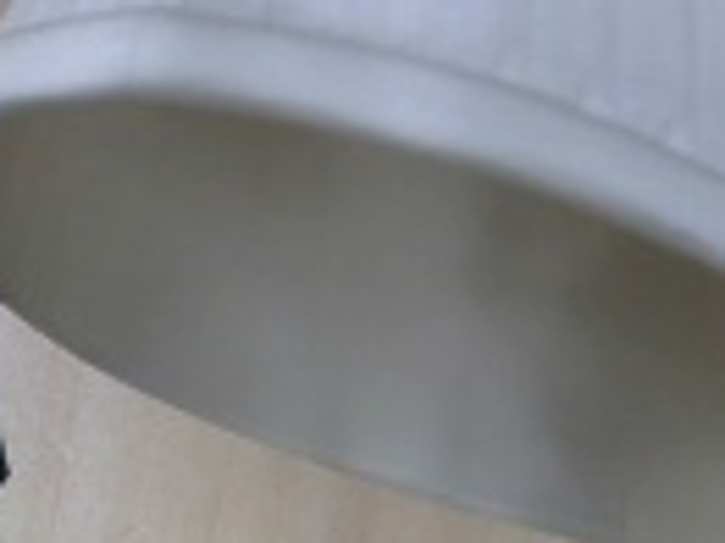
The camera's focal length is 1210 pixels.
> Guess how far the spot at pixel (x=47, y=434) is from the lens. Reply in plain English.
It's about 0.192 meters away.
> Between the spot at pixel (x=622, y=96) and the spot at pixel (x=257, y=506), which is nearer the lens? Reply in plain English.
The spot at pixel (x=622, y=96), it seems.
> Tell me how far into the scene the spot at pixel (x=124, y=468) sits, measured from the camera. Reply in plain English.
0.193 meters.
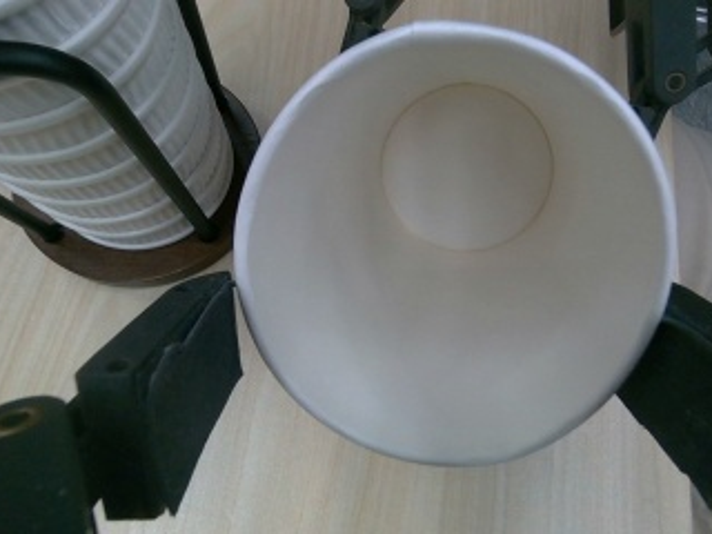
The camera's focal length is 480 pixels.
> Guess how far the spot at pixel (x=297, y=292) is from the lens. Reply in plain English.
It's about 0.093 meters away.
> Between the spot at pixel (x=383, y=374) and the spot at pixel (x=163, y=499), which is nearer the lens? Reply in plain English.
The spot at pixel (x=163, y=499), it seems.
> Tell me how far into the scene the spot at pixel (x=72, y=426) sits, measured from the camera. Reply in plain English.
0.063 meters.
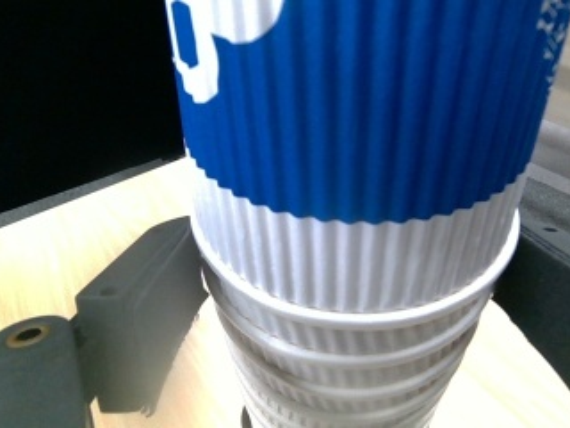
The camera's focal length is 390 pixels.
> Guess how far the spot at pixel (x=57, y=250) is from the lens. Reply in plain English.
It's about 0.472 meters away.
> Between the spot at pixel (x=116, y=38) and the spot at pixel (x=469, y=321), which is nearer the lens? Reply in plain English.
The spot at pixel (x=469, y=321), it seems.
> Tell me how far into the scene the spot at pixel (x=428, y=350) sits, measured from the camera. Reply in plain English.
0.065 meters.
